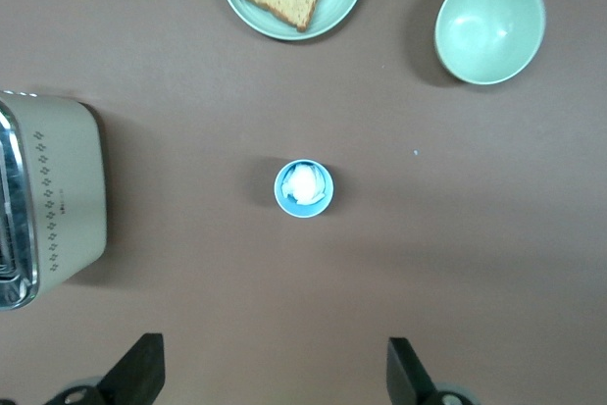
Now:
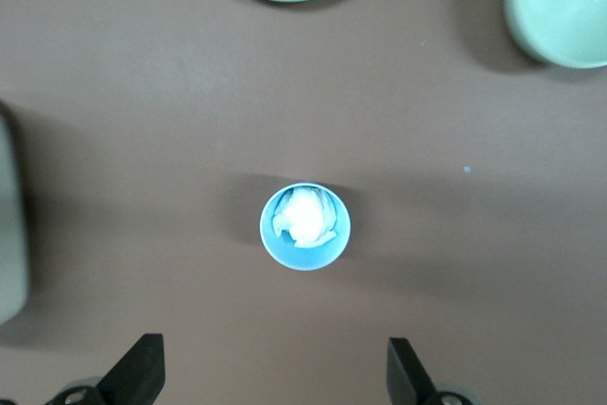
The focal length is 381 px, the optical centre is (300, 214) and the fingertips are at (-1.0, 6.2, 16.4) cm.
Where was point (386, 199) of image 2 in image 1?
[359, 173]
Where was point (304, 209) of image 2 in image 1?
[303, 179]
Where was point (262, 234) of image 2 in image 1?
[276, 195]
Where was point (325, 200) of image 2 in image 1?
[317, 173]
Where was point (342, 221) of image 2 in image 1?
[328, 186]
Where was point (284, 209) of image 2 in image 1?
[290, 179]
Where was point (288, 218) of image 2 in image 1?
[292, 185]
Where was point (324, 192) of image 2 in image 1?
[316, 167]
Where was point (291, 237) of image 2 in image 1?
[294, 198]
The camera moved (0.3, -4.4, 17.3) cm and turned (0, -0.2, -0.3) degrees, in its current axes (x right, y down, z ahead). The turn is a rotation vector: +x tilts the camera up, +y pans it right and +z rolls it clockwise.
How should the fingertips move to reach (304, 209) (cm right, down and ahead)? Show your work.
Same point in image 1: (303, 179)
Lens distortion: small
Without the rotation = (303, 179) rotated by (0, 0.2, 0.3) degrees = (305, 179)
Shift in y = 179 - 209 = -30 px
Pixels from centre = 179 - 214 = -35 px
Depth = (focal length × move down - pixels from centre × move ahead) / shift = (381 × (-4.4) - (-35) × 17.3) / (-30) = (-1676.4 - (-605.5)) / (-30) = -1070.9 / (-30) = 35.7 cm
Right of the camera = (x - centre x) × depth / focal length = (304 - 300) × 35.7 / 381 = 0.4 cm
Down from the camera = (y - centre y) × depth / focal length = (209 - 214) × 35.7 / 381 = -0.5 cm
Offset = (right, down, depth) - fingertips = (0.4, -0.5, 35.7) - (-1.0, 6.2, 16.4) = (1.4, -6.7, 19.3) cm
Would closing now pinch that exact spot? no
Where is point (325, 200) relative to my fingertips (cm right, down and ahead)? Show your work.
Same point in image 1: (317, 173)
Lens distortion: small
Without the rotation = (317, 173) rotated by (0, 0.2, 0.3) degrees = (319, 173)
Shift in y = 173 - 200 = -27 px
Pixels from centre = 173 - 214 = -41 px
Depth = (focal length × move down - pixels from centre × move ahead) / shift = (381 × (-4.4) - (-41) × 17.3) / (-27) = (-1676.4 - (-709.3)) / (-27) = -967.1 / (-27) = 35.8 cm
Right of the camera = (x - centre x) × depth / focal length = (325 - 300) × 35.8 / 381 = 2.3 cm
Down from the camera = (y - centre y) × depth / focal length = (200 - 214) × 35.8 / 381 = -1.3 cm
Offset = (right, down, depth) - fingertips = (2.3, -1.3, 35.8) - (-1.0, 6.2, 16.4) = (3.3, -7.5, 19.4) cm
Would closing now pinch that exact spot? no
